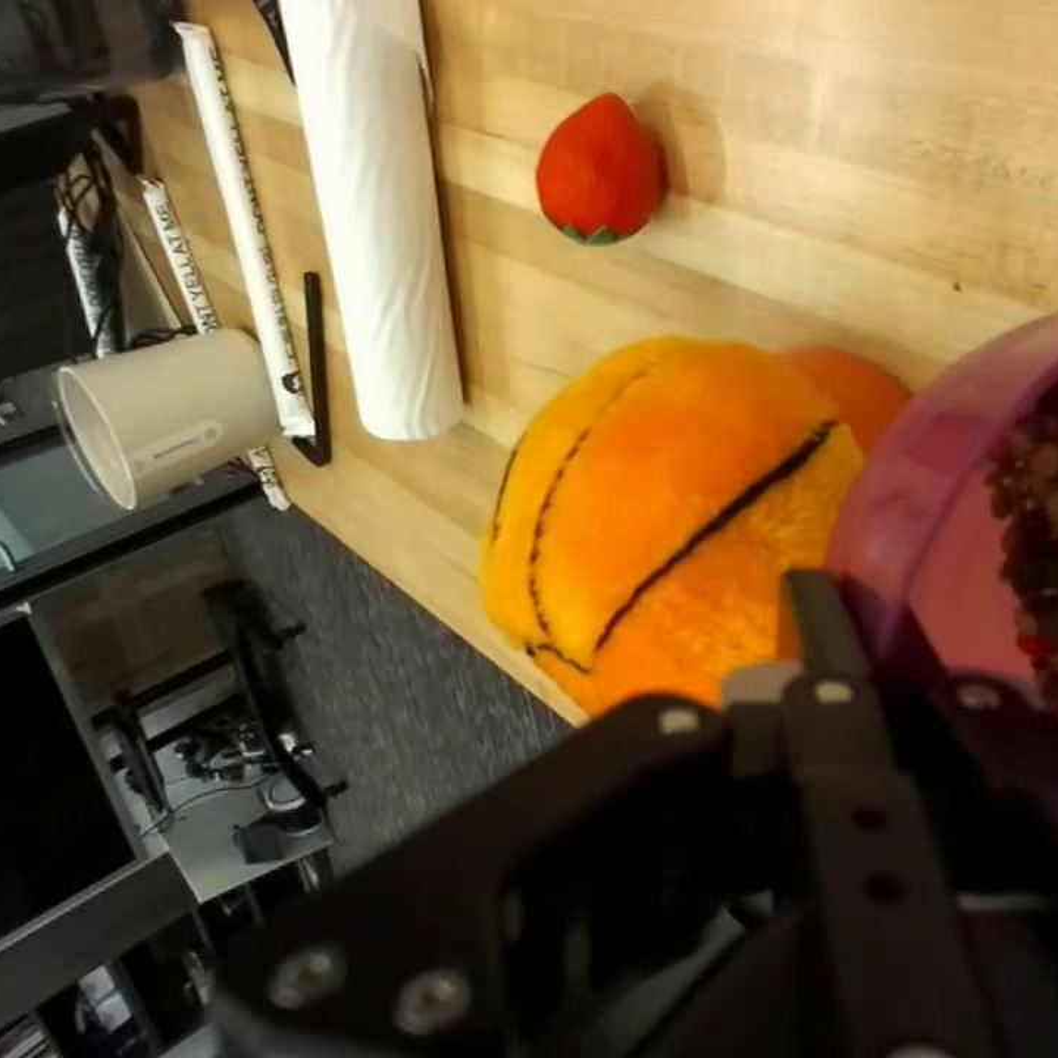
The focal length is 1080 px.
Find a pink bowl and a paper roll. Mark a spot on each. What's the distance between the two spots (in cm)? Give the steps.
Pink bowl: at (916, 545), depth ≈ 14.8 cm
Paper roll: at (387, 97), depth ≈ 45.0 cm
Offset across the image ≈ 23.4 cm
Depth offset = 45.0 − 14.8 = 30.2 cm
Straight-line distance = √(offset across the image² + depth offset²) = √(23.4² + 30.2²) = 38.2 cm
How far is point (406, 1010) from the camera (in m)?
0.084
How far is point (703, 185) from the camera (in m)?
0.378
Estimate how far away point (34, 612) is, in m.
3.655
